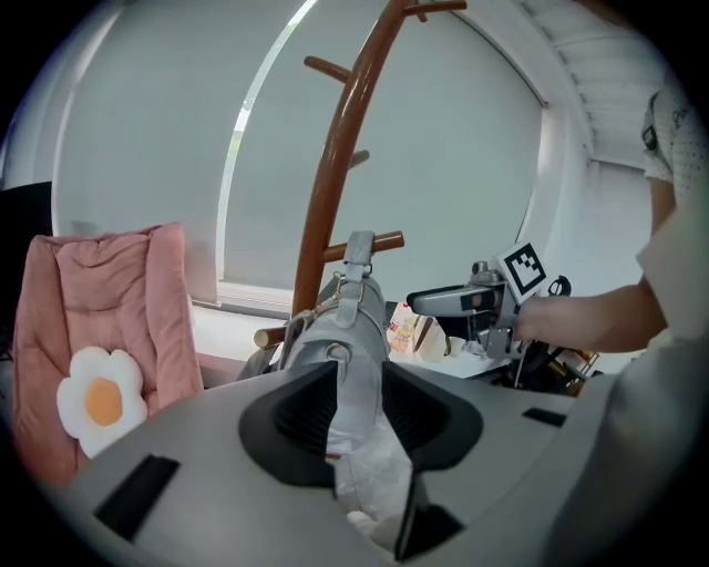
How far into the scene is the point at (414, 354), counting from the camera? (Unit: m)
0.997 m.
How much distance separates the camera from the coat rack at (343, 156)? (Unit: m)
0.147 m.
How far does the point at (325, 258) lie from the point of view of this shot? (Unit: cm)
18.3 cm.
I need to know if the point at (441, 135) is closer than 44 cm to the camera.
No.
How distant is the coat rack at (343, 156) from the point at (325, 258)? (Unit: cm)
11.1 cm.
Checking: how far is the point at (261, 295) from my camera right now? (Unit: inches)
26.5 in.
